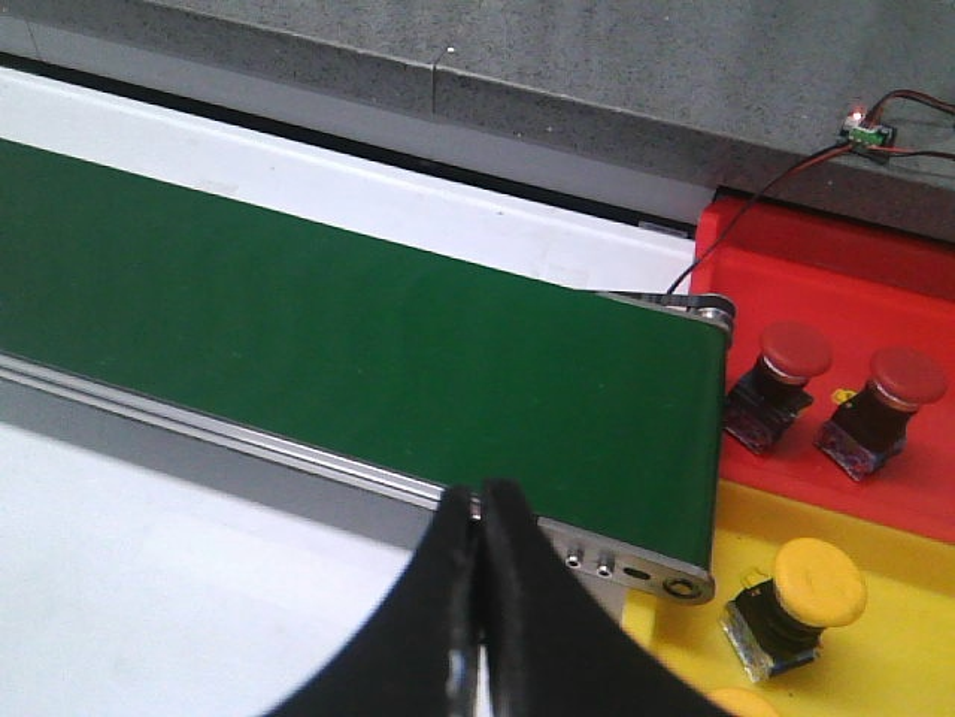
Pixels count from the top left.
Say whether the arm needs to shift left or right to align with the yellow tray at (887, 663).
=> I'd say right.
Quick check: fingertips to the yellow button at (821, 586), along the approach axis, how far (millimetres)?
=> About 151 millimetres along the axis.
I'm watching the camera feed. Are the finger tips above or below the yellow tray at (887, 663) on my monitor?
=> The finger tips appear above the yellow tray at (887, 663) in the picture.
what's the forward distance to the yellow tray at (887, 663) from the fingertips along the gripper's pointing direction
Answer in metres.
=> That'd be 0.184 metres.
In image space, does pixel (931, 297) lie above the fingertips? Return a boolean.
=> True.
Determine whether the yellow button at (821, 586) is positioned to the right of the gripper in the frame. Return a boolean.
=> true
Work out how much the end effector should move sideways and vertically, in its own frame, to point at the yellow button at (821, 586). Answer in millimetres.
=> The gripper should go 138 millimetres right and 128 millimetres down.
